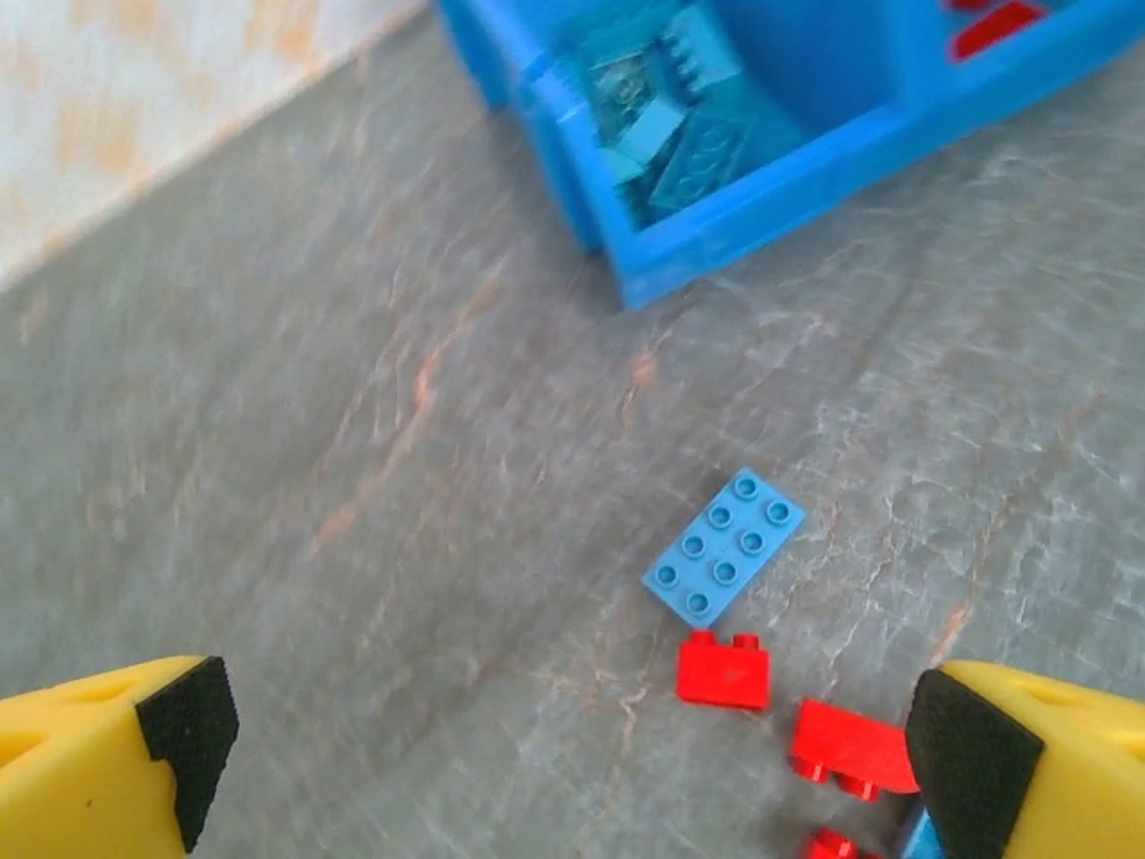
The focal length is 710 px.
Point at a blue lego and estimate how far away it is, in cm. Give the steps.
Position in the image: (748, 519)
Endpoints: (670, 608), (776, 492)
Span in pixels = √((776 − 670)² + (608 − 492)²) = 157 px
Actual span ≈ 6.3 cm
Distance = focal length × actual span / span in pixels = 710 × 6.3 / 157 = 28.5 cm
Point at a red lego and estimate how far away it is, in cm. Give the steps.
Position in the image: (718, 675)
Endpoints: (678, 668), (769, 673)
Span in pixels = √((769 − 678)² + (673 − 668)²) = 91 px
Actual span ≈ 3.1 cm
Distance = focal length × actual span / span in pixels = 710 × 3.1 / 91 = 24.2 cm
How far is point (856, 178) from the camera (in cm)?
32.3
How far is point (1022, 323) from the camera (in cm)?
31.1
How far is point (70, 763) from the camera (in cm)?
6.4
